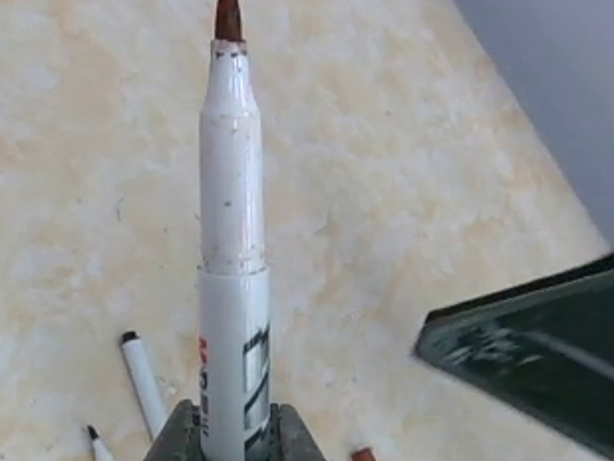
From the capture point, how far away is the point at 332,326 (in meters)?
0.459

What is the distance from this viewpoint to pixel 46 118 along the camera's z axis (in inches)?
15.91

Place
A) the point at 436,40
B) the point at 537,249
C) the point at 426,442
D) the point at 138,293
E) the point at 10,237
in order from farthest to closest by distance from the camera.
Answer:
the point at 436,40 > the point at 537,249 > the point at 426,442 > the point at 138,293 > the point at 10,237

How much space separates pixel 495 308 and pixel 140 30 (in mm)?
311

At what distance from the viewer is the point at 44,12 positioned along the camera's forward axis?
43.6cm

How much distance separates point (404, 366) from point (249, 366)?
386 millimetres

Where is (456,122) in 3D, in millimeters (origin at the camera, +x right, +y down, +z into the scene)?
(115, -83, 635)

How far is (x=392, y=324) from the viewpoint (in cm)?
49.0

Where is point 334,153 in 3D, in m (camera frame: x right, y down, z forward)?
(0.017, -0.050, 0.529)

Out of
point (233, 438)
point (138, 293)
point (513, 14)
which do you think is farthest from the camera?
point (513, 14)

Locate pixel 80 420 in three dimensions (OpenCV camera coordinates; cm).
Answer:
(-10.3, 8.6, 33.9)

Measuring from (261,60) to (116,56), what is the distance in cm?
10.9

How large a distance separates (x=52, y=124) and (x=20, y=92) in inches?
0.90

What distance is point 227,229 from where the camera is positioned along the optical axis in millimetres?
101

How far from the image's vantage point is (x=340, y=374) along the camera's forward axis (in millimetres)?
446

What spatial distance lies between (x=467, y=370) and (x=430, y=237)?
30.5 cm

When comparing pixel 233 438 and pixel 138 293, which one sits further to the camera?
pixel 138 293

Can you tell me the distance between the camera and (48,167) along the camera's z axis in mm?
391

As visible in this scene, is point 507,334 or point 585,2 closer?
point 507,334

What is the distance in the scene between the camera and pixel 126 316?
378mm

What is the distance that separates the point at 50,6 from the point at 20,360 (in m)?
0.211

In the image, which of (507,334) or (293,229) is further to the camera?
(293,229)

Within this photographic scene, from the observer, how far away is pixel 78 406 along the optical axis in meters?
0.342
